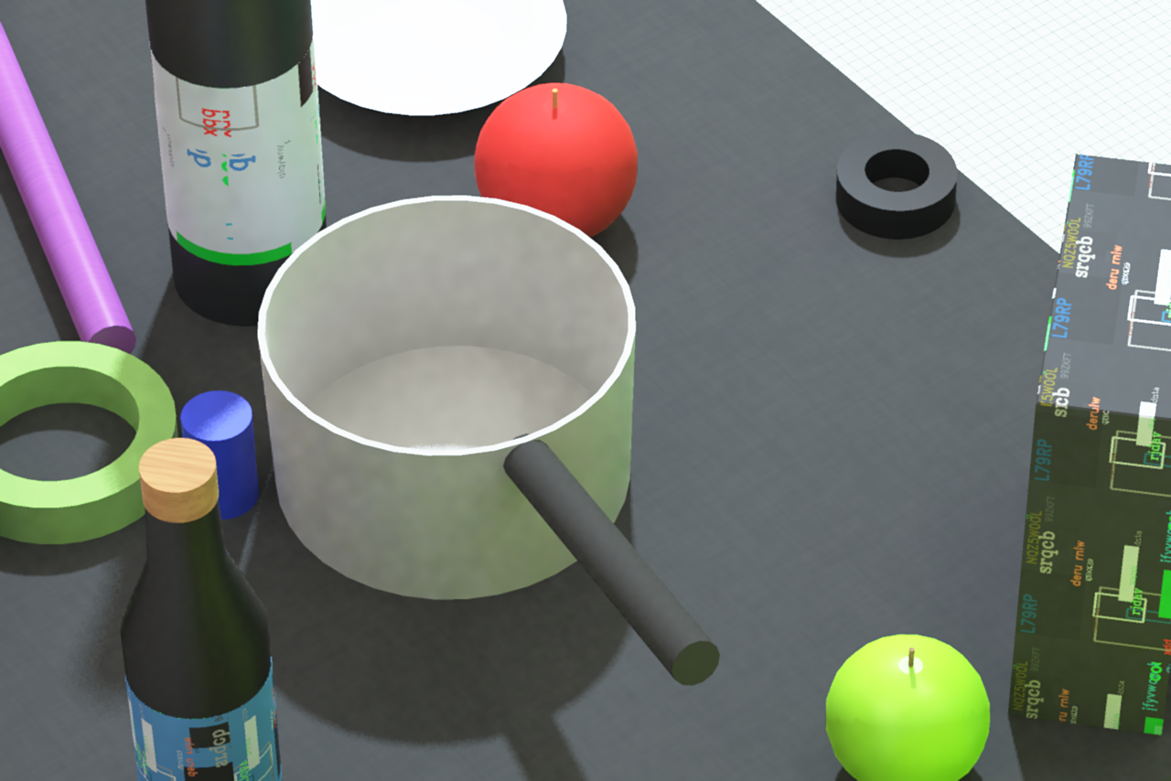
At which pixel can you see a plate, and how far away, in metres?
(433,50), 2.237 metres

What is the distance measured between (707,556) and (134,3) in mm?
495

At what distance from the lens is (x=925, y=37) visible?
3599 millimetres

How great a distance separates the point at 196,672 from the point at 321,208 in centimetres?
39.2

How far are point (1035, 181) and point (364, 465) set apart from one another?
163.3cm

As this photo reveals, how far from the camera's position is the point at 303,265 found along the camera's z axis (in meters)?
2.00

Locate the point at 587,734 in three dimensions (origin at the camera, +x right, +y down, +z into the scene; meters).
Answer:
(0.001, 0.151, 1.909)

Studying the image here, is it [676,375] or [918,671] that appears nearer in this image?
[918,671]

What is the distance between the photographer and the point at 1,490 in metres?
1.99

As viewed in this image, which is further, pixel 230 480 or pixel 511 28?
pixel 511 28

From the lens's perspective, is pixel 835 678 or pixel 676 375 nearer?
pixel 835 678

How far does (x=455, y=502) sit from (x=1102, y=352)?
0.30 meters

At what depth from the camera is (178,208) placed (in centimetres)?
206.2

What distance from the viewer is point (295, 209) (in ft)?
6.75

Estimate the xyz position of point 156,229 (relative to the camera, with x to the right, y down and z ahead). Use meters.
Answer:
(-0.211, -0.080, 2.147)

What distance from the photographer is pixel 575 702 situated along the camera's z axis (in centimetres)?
192.2

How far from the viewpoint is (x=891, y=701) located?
1.84 m

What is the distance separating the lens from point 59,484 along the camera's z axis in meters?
1.99
